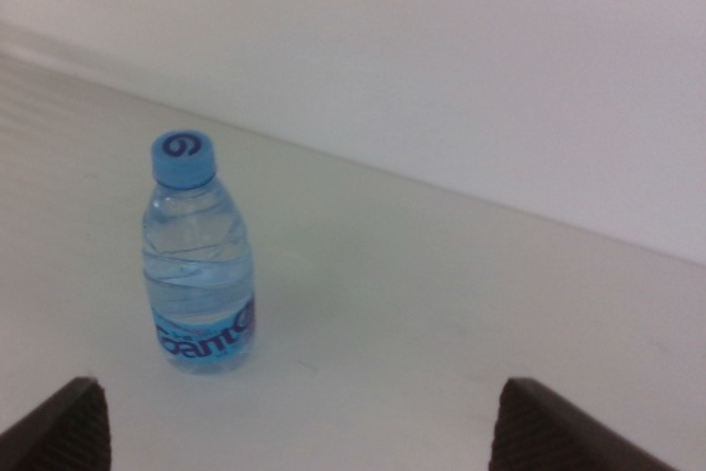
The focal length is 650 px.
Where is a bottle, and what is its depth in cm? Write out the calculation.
Pixel: (198, 263)
Edges: (144, 255), (250, 248)
Size in pixels = √((250 - 144)² + (255 - 248)²) = 106 px
True size ≈ 6.0 cm
Distance from the camera = focal length · true size / size in pixels = 650 · 6.0 / 106 = 36.8 cm
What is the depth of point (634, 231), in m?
0.500
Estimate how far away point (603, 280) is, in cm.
48.1
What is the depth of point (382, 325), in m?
0.459
